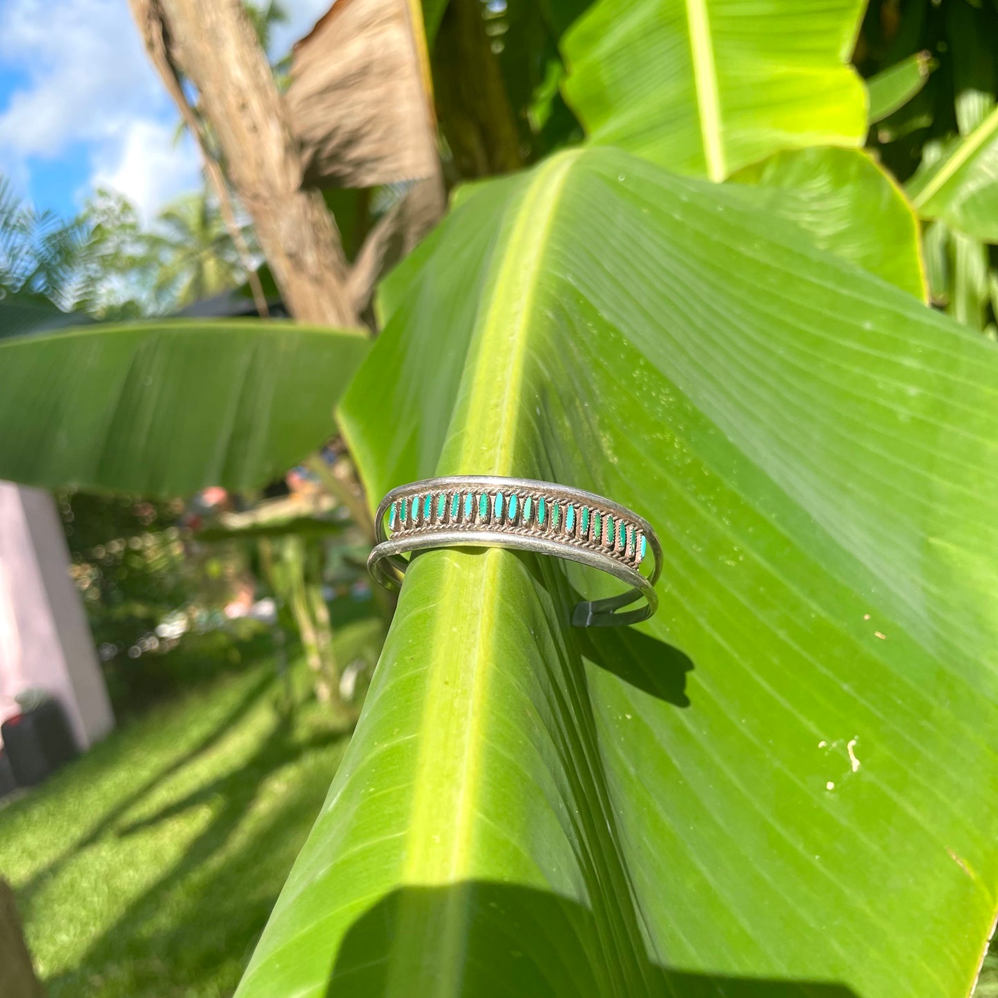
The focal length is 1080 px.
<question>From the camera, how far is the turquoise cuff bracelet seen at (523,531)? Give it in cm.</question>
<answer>22.2</answer>
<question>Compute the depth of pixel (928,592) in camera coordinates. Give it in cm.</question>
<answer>27.6</answer>
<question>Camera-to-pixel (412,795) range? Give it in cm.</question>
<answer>19.0</answer>
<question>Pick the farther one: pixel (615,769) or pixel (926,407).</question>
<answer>pixel (926,407)</answer>
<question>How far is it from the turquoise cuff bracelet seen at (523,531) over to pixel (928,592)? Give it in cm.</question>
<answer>12.0</answer>
